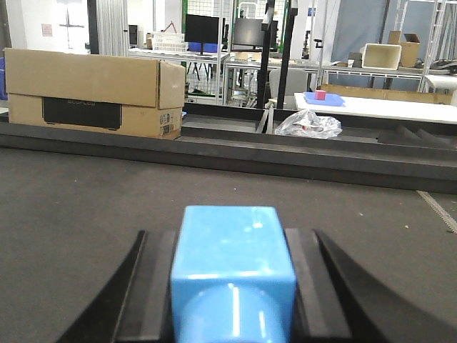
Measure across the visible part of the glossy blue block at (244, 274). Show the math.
Physical size ≈ 2.9 cm
Endpoints: (171, 274), (295, 274)
Apparent size = 295 - 171 = 124 px
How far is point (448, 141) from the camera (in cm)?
163.8
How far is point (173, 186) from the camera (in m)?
0.88
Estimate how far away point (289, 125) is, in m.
1.62
